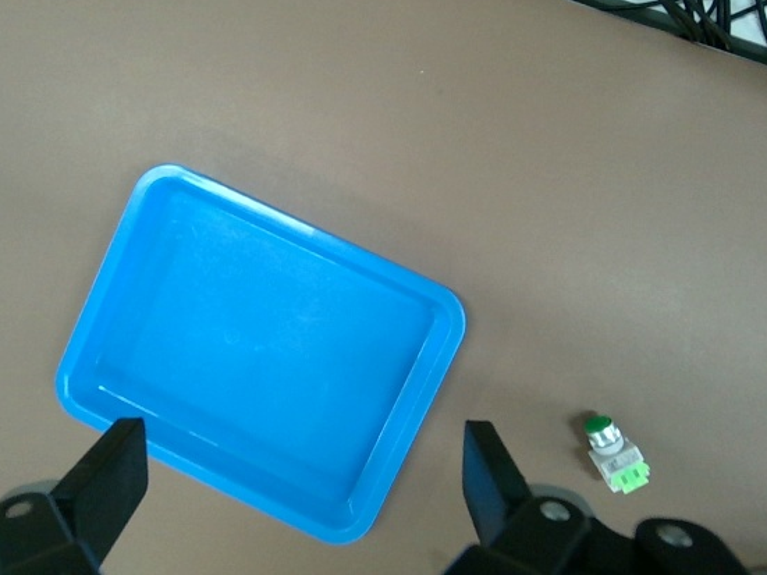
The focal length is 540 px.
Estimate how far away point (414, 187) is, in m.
0.513
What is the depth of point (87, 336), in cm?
51.1
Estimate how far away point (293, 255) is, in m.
0.522
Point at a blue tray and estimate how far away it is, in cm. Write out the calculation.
Position in the image: (280, 355)
Edge pixels: (97, 275), (417, 429)
Size in the image = sqrt((417 - 97)^2 + (429 - 275)^2) = 355 px
True size ≈ 33.1 cm
Distance = focal length * true size / size in the image = 540 * 33.1 / 355 = 50.3 cm
